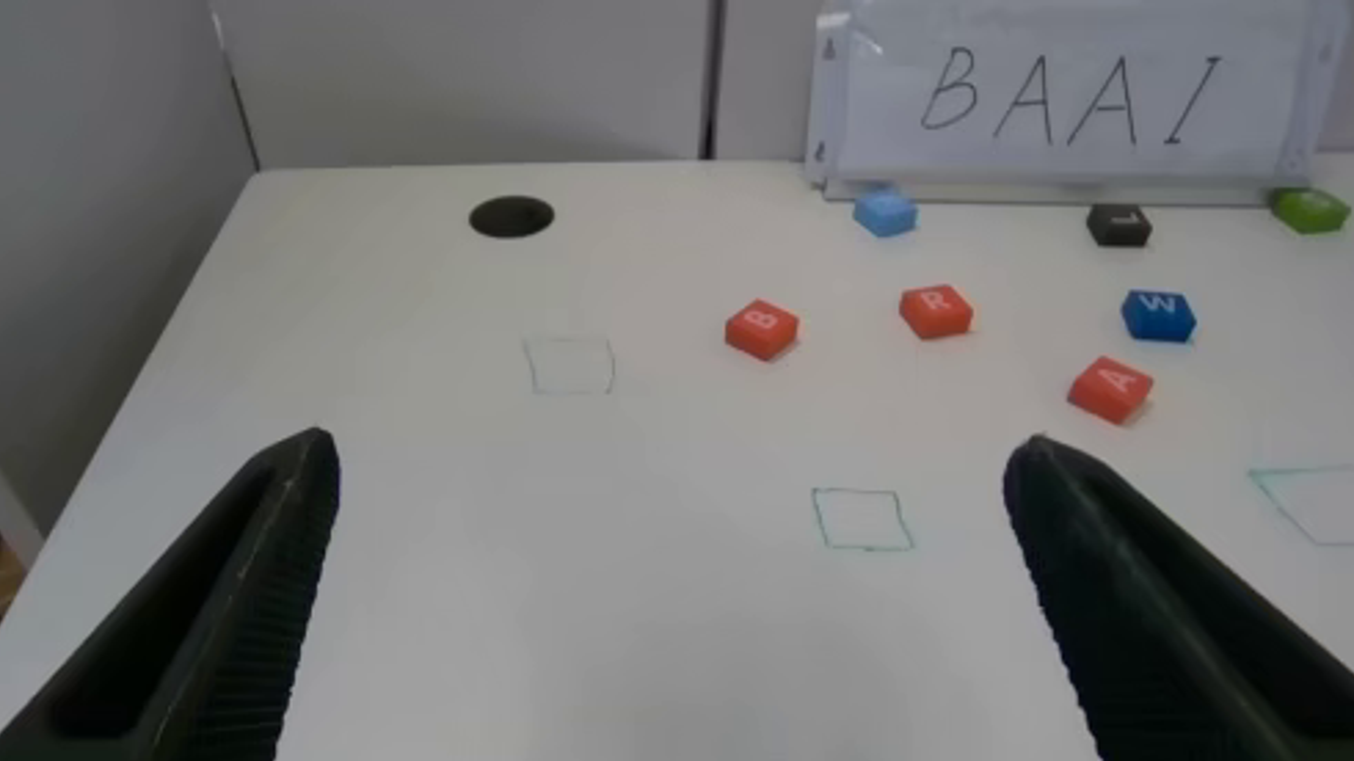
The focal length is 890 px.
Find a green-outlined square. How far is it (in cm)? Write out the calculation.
Location: (861, 519)
Edge pixels: (817, 519), (903, 519)
Size in the image = 903 - 817 = 86 px
Actual size ≈ 4.0 cm
Distance = focal length × actual size / size in the image = 890 × 4.0 / 86 = 41.4 cm
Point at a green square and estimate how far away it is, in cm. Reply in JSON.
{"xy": [1308, 208], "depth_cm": 58.8}
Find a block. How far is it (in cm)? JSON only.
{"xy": [1112, 387], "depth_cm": 45.7}
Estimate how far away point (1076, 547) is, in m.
0.110
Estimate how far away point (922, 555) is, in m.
0.400
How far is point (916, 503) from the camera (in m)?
0.423
